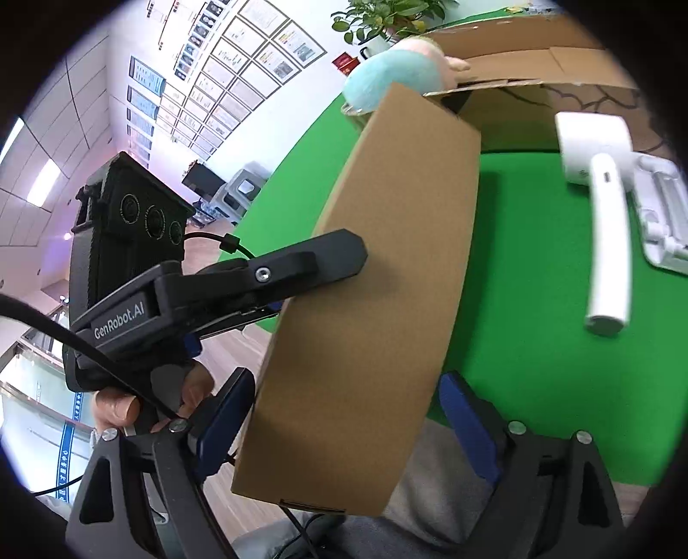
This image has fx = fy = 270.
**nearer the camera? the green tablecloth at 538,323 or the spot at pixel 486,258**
Comparing the green tablecloth at 538,323 with the spot at pixel 486,258, the nearer to the camera is the green tablecloth at 538,323.

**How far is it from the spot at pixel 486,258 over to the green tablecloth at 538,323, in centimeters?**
Measured in 3D, the distance from the spot at pixel 486,258 to the green tablecloth at 538,323 is 6.0 cm.

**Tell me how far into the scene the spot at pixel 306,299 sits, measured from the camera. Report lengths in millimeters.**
The distance from the camera to the spot at pixel 306,299 is 104 mm.

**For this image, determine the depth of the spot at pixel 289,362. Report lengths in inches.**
The spot at pixel 289,362 sits 3.9 in from the camera.

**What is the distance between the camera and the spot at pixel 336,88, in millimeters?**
The distance from the camera to the spot at pixel 336,88 is 1265 mm.

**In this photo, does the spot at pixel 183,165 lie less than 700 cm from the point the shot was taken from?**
Yes.

